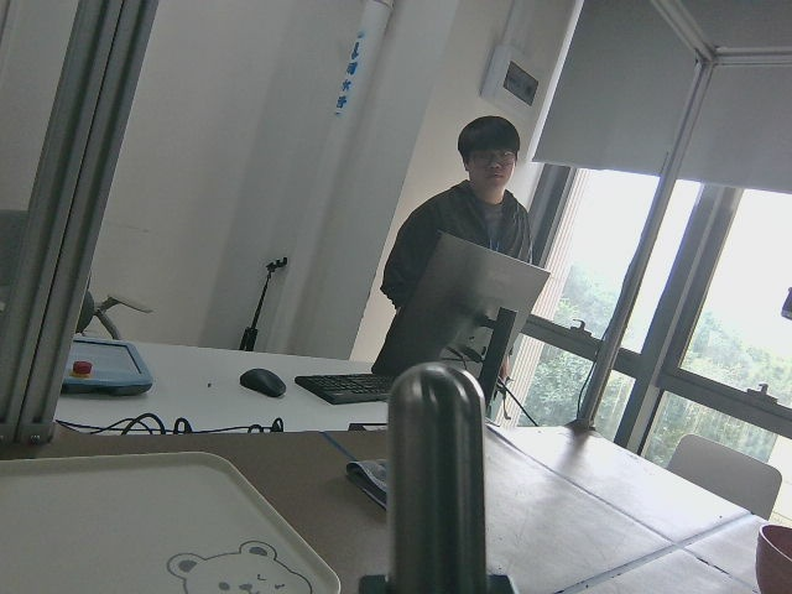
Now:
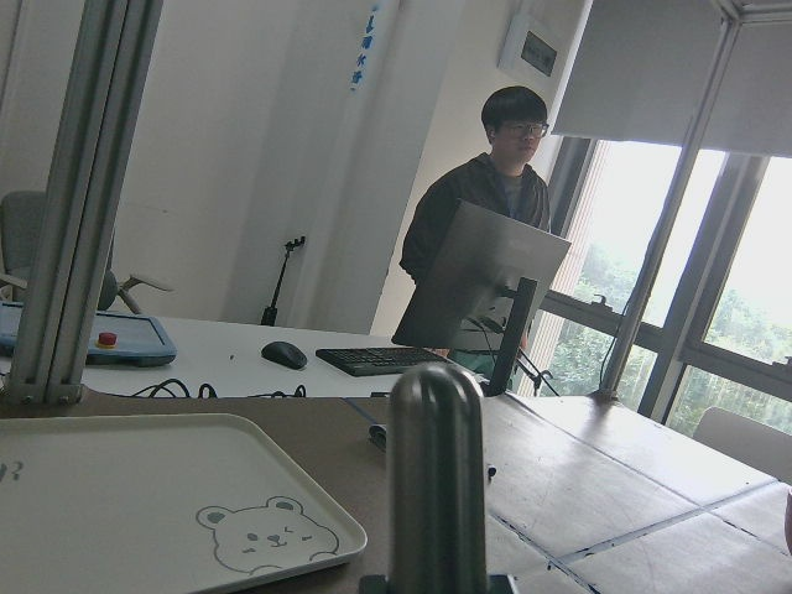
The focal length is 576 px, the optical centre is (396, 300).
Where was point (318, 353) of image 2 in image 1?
[297, 380]
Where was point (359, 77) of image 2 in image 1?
[344, 102]
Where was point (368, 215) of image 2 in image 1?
[350, 238]
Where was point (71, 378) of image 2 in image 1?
[43, 416]
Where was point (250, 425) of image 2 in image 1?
[225, 464]
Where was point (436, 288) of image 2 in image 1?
[416, 317]
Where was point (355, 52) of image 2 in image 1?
[340, 77]
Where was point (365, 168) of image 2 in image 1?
[348, 192]
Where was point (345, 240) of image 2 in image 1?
[328, 263]
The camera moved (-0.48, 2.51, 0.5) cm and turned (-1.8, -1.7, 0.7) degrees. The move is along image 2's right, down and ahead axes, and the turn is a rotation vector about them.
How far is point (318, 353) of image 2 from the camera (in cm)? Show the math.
In image 1: (297, 380)
Lens distortion: small
With the camera's turn undone = (297, 380) rotated by (1.8, 1.7, -0.7) degrees = (316, 362)
Disparity in y = 362 − 353 = 9 px, too small to triangulate
Depth ≈ 143.0 cm
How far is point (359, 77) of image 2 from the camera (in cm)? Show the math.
In image 1: (344, 102)
Lens distortion: small
With the camera's turn undone = (344, 102) rotated by (1.8, 1.7, -0.7) degrees = (358, 83)
Disparity in y = 83 − 77 = 6 px, too small to triangulate
Depth ≈ 271.1 cm
